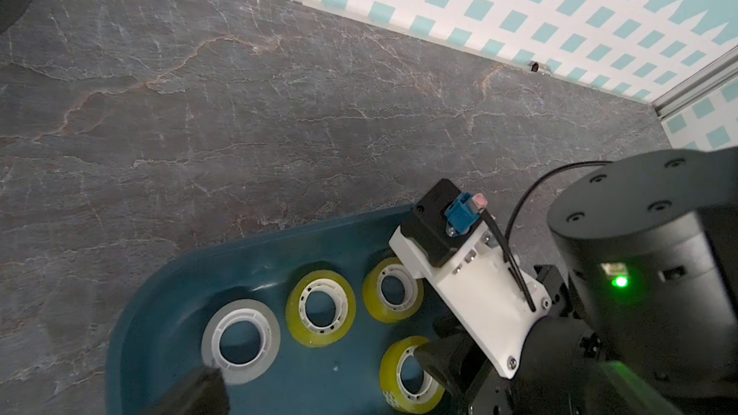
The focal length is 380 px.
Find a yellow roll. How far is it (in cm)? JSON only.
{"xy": [391, 313], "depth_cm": 29.5}
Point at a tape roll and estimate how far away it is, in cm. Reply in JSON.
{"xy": [314, 336], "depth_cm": 26.4}
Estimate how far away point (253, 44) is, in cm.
36.5
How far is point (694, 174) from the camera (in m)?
0.125
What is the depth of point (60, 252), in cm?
23.6
